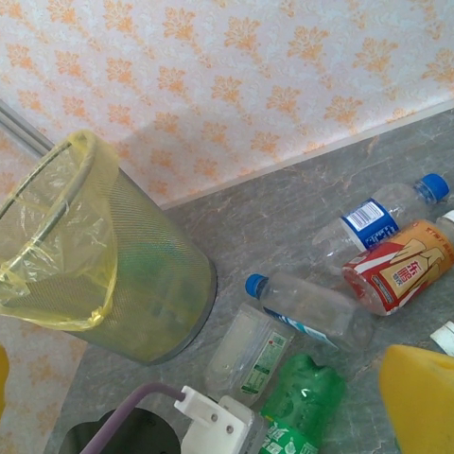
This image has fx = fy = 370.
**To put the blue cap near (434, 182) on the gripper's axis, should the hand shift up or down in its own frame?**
Down

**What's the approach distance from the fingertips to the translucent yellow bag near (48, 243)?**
26.5 centimetres

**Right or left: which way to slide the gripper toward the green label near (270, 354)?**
Right

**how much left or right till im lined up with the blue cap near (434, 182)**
Right: 26.6 centimetres

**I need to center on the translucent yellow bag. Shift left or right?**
Left

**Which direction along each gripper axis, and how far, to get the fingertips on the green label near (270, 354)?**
Right: 8.5 centimetres, then down: 23.5 centimetres, then forward: 23.4 centimetres

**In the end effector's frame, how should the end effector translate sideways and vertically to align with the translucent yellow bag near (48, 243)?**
Left: 15.0 centimetres, then down: 11.2 centimetres

